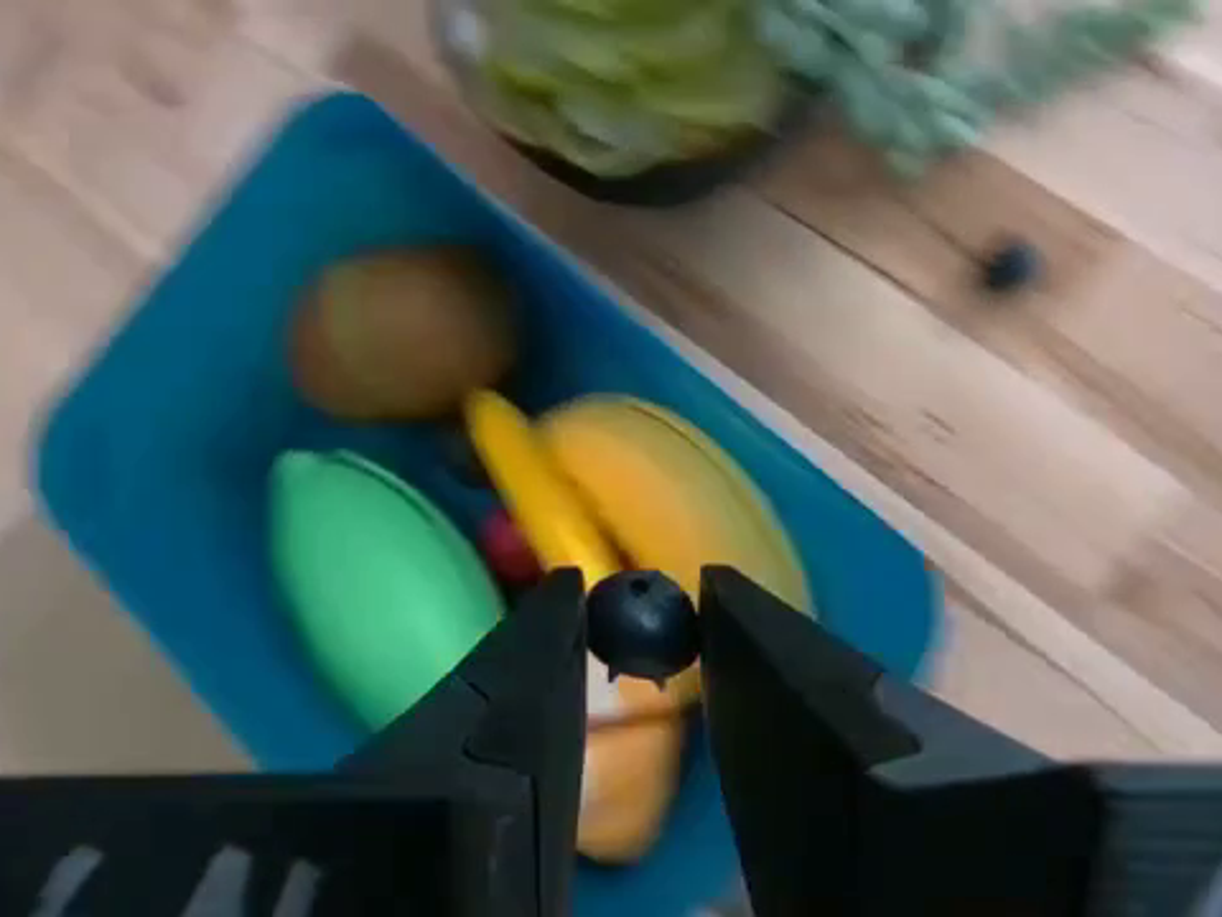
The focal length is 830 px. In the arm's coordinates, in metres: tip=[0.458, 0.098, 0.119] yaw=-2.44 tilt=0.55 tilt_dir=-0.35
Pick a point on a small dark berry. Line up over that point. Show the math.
Small dark berry: at (640, 620)
Spot straight below the gripper: (655, 600)
Error right in the picture ≈ 0.000 m
Error up in the picture ≈ -0.001 m
Picture right, in the arm's axes = (cos(yaw), sin(yaw)) = (cos(-2.44), sin(-2.44)) = (-0.764, -0.645)
Picture up, in the arm's axes = (-sin(yaw), cos(yaw)) = (0.645, -0.764)
Move = error right * picture right + error up * picture up = 0.000 * (-0.764, -0.645) + (-0.001) * (0.645, -0.764) = (-0.001, 0.001) m
Target = tip + move = (0.458, 0.098) + (-0.001, 0.001) = (0.457, 0.099) m
Length of the move = sqrt((-0.001)^2 + 0.001^2) = 0.001 m
Lined up already (within 0.02 m)? 0.001 < 0.02, so yes
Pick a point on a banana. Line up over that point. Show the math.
Banana: at (556, 520)
Spot straight below the gripper: (655, 600)
Error right in the picture ≈ -0.040 m
Error up in the picture ≈ 0.014 m
Picture right, in the arm's axes = (cos(yaw), sin(yaw)) = (cos(-2.44), sin(-2.44)) = (-0.764, -0.645)
Picture up, in the arm's axes = (-sin(yaw), cos(yaw)) = (0.645, -0.764)
Move = error right * picture right + error up * picture up = -0.040 * (-0.764, -0.645) + 0.014 * (0.645, -0.764) = (0.040, 0.015) m
Target = tip + move = (0.458, 0.098) + (0.040, 0.015) = (0.498, 0.113) m
Length of the move = sqrt(0.040^2 + 0.015^2) = 0.043 m
Lined up already (within 0.02 m)? 0.043 >= 0.02, so no
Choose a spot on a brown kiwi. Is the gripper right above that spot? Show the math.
Brown kiwi: at (400, 324)
Spot straight below the gripper: (655, 600)
Error right in the picture ≈ -0.075 m
Error up in the picture ≈ 0.061 m
Picture right, in the arm's axes = (cos(yaw), sin(yaw)) = (cos(-2.44), sin(-2.44)) = (-0.764, -0.645)
Picture up, in the arm's axes = (-sin(yaw), cos(yaw)) = (0.645, -0.764)
Move = error right * picture right + error up * picture up = -0.075 * (-0.764, -0.645) + 0.061 * (0.645, -0.764) = (0.097, 0.002) m
Target = tip + move = (0.458, 0.098) + (0.097, 0.002) = (0.555, 0.100) m
Length of the move = sqrt(0.097^2 + 0.002^2) = 0.097 m
Lined up (within 0.02 m)? 0.097 >= 0.02, so no
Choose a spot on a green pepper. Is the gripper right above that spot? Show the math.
Green pepper: at (370, 592)
Spot straight below the gripper: (655, 600)
Error right in the picture ≈ -0.084 m
Error up in the picture ≈ -0.004 m
Picture right, in the arm's axes = (cos(yaw), sin(yaw)) = (cos(-2.44), sin(-2.44)) = (-0.764, -0.645)
Picture up, in the arm's axes = (-sin(yaw), cos(yaw)) = (0.645, -0.764)
Move = error right * picture right + error up * picture up = -0.084 * (-0.764, -0.645) + (-0.004) * (0.645, -0.764) = (0.062, 0.057) m
Target = tip + move = (0.458, 0.098) + (0.062, 0.057) = (0.520, 0.155) m
Length of the move = sqrt(0.062^2 + 0.057^2) = 0.084 m
Lined up (within 0.02 m)? 0.084 >= 0.02, so no
